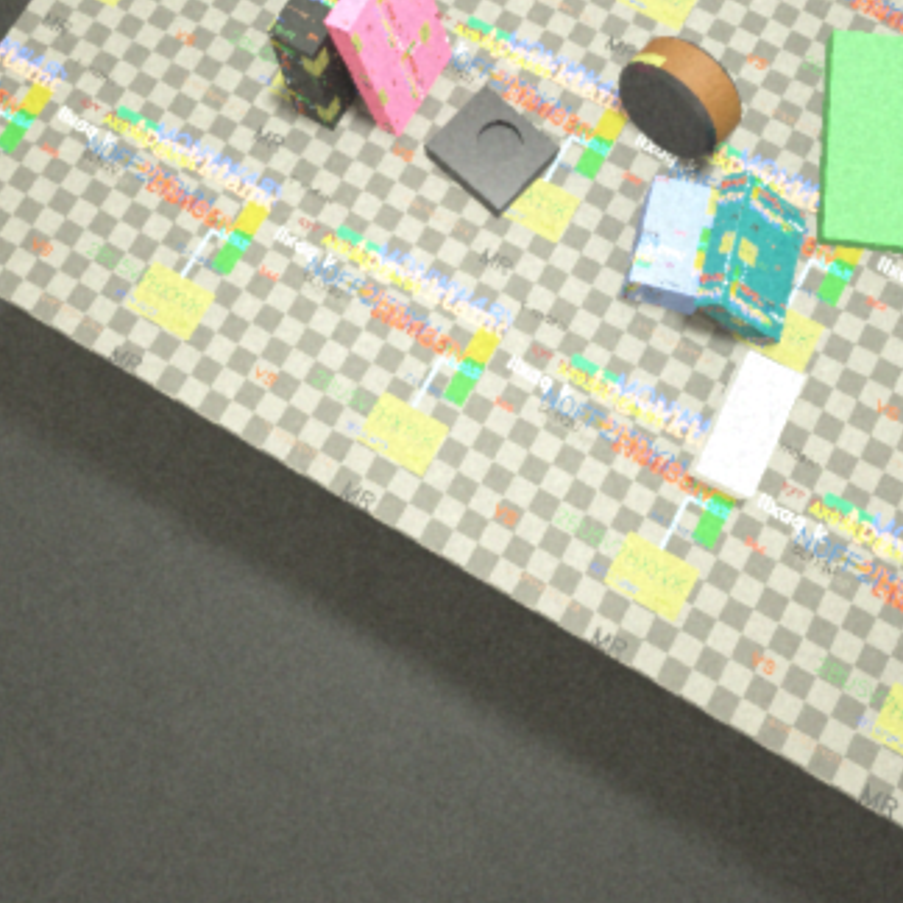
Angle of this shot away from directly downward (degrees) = 6
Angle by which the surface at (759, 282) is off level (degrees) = 41
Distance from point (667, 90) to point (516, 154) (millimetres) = 115
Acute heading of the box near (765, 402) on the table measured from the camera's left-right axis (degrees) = 63
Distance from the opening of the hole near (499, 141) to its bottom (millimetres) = 9
